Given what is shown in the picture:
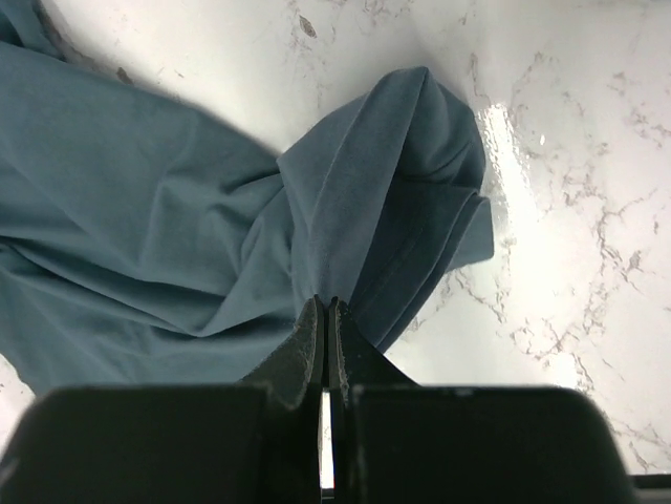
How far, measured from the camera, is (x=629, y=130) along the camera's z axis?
0.208 m

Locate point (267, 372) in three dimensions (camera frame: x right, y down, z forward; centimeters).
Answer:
(-1.4, 2.5, 8.5)

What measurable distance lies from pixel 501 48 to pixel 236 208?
0.589ft

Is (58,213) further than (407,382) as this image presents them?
Yes

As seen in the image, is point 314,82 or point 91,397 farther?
point 314,82

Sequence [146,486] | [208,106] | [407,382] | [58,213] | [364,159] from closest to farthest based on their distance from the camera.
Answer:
[146,486], [407,382], [364,159], [208,106], [58,213]

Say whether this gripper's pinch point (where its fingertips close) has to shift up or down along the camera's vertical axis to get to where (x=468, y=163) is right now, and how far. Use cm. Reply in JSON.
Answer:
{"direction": "up", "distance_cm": 7.0}

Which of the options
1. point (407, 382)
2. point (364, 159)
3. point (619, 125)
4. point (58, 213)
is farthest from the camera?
point (58, 213)

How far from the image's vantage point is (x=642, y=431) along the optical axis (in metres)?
0.277

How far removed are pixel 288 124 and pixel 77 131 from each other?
0.506 feet

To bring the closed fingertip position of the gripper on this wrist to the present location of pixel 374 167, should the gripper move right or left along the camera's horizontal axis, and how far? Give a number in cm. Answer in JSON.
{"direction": "right", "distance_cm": 1.9}

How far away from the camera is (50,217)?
32.8cm

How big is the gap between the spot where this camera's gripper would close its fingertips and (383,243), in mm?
79

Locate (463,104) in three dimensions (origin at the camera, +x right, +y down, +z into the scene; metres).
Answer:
(0.068, -0.078, 0.214)

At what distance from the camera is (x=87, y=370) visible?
39.8 centimetres

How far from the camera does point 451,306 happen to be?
274mm

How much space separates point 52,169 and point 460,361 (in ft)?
1.068

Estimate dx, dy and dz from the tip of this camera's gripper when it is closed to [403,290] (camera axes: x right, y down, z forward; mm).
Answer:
(37, -2, 56)

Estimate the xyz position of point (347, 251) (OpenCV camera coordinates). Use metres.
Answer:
(0.005, -0.001, 0.156)

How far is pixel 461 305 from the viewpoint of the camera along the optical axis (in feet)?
0.892

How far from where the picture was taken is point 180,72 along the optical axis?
0.255m

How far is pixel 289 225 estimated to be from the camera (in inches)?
10.25

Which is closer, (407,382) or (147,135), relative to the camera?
(407,382)

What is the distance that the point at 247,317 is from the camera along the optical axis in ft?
0.978

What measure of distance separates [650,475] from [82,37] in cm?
49.0

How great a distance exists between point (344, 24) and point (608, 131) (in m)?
0.150

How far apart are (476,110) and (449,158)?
3.2 cm
